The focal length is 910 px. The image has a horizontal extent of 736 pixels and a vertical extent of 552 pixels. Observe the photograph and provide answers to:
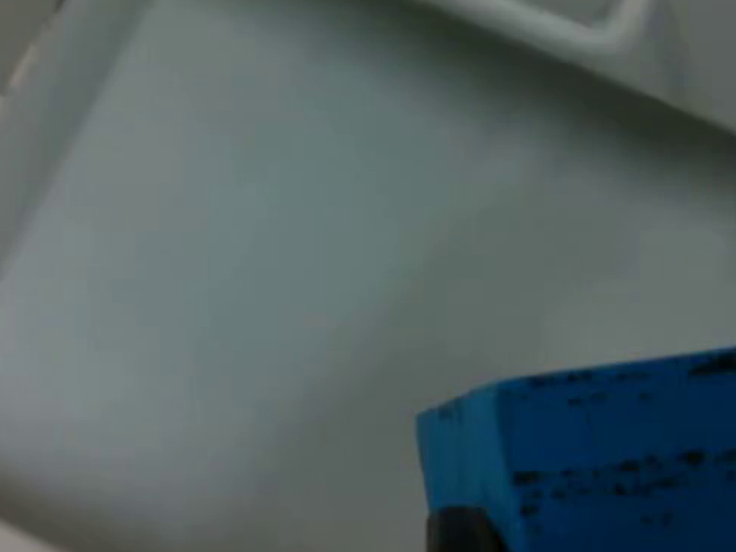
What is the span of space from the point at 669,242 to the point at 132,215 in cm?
17.8

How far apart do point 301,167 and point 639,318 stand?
124 millimetres

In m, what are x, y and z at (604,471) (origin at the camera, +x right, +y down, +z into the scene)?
(0.025, 0.021, 0.097)

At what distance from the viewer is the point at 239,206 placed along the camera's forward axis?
1.040 ft

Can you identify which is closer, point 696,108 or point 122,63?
point 696,108

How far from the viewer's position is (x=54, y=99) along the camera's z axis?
326 millimetres

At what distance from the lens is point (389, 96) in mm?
311

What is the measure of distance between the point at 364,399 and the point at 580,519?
7.66 inches

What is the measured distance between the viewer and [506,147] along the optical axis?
1.011ft

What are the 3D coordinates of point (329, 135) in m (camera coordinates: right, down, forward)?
(-0.013, -0.047, 0.311)

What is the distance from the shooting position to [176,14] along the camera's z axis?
12.76 inches

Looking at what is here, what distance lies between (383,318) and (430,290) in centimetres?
1.9

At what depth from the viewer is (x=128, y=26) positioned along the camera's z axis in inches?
12.72

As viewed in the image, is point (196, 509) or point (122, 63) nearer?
point (196, 509)

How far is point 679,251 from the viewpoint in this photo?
0.978 ft

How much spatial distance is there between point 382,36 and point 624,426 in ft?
0.780

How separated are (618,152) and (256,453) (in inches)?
6.04

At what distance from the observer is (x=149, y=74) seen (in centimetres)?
32.1

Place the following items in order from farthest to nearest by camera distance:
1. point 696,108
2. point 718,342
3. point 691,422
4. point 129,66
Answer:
point 129,66 > point 718,342 > point 696,108 > point 691,422

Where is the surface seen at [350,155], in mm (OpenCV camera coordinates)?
(-6, -41, 312)

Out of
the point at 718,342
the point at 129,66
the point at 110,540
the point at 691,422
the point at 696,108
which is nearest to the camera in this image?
the point at 691,422

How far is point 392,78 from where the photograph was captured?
31.1 cm
